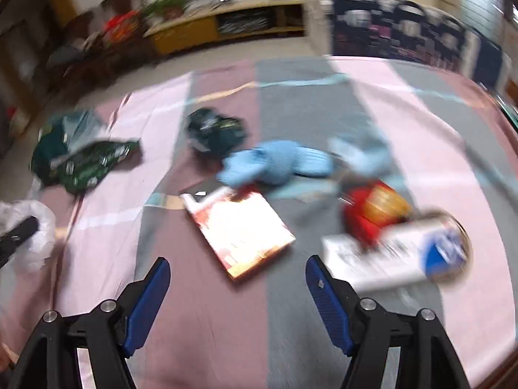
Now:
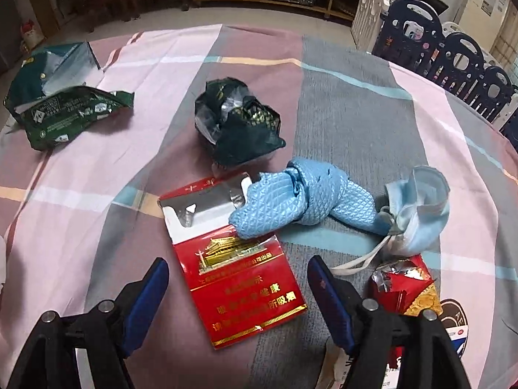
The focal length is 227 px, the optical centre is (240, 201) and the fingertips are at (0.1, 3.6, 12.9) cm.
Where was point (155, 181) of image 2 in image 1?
[172, 186]
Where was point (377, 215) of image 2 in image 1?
[333, 163]
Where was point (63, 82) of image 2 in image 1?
[82, 141]
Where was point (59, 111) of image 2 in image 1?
[85, 162]
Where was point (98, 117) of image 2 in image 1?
[118, 160]
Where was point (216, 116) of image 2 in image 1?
[202, 133]
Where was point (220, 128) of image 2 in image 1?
[207, 139]
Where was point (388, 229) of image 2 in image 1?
[343, 170]
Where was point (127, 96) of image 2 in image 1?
[136, 140]
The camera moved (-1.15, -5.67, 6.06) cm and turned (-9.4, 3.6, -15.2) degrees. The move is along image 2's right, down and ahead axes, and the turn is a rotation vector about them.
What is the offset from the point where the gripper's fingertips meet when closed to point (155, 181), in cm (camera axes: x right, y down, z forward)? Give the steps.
Match in image 1: (172, 186)
Lens distortion: small
Corrected for the turn = (172, 186) rotated by (9.4, -3.6, 15.2) degrees = (166, 127)
Shift in y = 127 - 181 = -54 px
Pixels from centre = 127 - 201 = -74 px
Depth = (focal length * move down - pixels from centre * move ahead) / shift = (227 * (-5.67) - (-74) * 6.06) / (-54) = (-1287.09 - (-448.44)) / (-54) = -838.65 / (-54) = 15.5 cm
Right of the camera ≈ -6.2 cm
Down from the camera ≈ -1.4 cm
From the fingertips = (right, down, depth) - fingertips = (-6.2, -1.4, 15.5) - (0.1, 3.6, 12.9) = (-6.3, -5.0, 2.6) cm
Is that point where the fingertips would close? no
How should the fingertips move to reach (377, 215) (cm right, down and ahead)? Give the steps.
Match in image 1: (333, 163)
Lens distortion: noticeable, but triangulation still works here
Corrected for the turn = (333, 163) rotated by (9.4, -3.6, 15.2) degrees = (331, 150)
Shift in y = 150 - 215 = -65 px
Pixels from centre = 150 - 201 = -51 px
Depth = (focal length * move down - pixels from centre * move ahead) / shift = (227 * (-5.67) - (-51) * 6.06) / (-65) = (-1287.09 - (-309.06)) / (-65) = -978.03 / (-65) = 15.0 cm
Right of the camera ≈ 10.4 cm
Down from the camera ≈ 1.1 cm
From the fingertips = (right, down, depth) - fingertips = (10.4, 1.1, 15.0) - (0.1, 3.6, 12.9) = (10.3, -2.5, 2.1) cm
Is that point where the fingertips would close? no
